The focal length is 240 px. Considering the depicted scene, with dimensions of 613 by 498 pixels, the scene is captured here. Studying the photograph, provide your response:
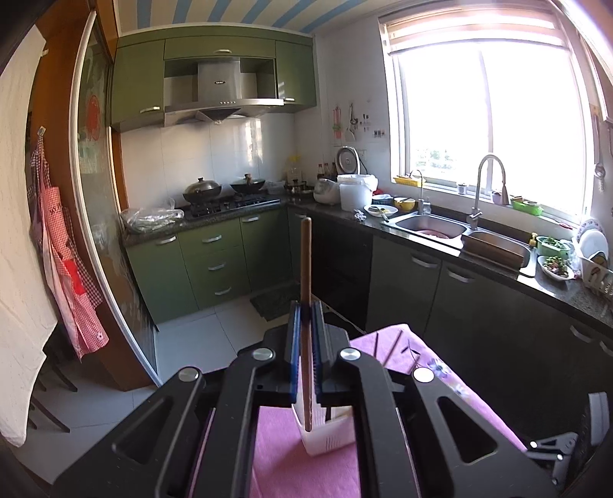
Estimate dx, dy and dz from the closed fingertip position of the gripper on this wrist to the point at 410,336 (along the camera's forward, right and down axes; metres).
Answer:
(0.421, 0.282, 0.190)

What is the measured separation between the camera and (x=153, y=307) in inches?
59.10

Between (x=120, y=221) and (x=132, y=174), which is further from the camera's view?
(x=132, y=174)

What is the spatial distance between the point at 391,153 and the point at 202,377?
1.768 metres

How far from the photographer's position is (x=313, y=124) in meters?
2.009

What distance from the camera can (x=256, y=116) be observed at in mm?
1993

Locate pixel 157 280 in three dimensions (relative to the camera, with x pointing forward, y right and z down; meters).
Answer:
(1.463, -1.058, 0.214)

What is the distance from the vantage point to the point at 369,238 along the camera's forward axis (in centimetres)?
118.2

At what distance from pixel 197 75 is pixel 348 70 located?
4.081 feet

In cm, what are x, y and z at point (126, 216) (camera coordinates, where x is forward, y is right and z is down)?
(128.5, -123.4, -24.1)

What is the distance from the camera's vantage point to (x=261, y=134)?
82.77 inches

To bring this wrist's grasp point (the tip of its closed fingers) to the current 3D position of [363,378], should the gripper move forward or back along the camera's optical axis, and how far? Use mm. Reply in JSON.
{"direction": "back", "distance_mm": 64}

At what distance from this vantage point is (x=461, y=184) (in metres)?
1.179

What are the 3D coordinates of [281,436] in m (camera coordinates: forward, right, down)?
(0.335, -0.041, 0.342)

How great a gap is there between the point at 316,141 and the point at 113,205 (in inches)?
71.43

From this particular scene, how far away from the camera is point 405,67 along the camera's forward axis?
124.0 centimetres

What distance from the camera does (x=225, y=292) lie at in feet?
5.923

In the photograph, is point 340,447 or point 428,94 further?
point 428,94

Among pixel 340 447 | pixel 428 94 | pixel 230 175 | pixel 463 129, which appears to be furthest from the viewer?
pixel 230 175

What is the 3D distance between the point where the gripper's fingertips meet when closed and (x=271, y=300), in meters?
1.885

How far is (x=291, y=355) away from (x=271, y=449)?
1.289 ft

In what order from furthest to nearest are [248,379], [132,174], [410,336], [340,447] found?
1. [132,174]
2. [410,336]
3. [340,447]
4. [248,379]

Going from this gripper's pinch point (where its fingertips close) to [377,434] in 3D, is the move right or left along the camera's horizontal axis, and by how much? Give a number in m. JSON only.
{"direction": "right", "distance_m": 0.019}

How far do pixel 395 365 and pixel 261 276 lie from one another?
5.186 feet

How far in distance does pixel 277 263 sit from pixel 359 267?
0.857 metres

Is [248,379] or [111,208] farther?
[111,208]

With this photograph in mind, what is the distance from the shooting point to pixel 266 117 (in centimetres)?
206.1
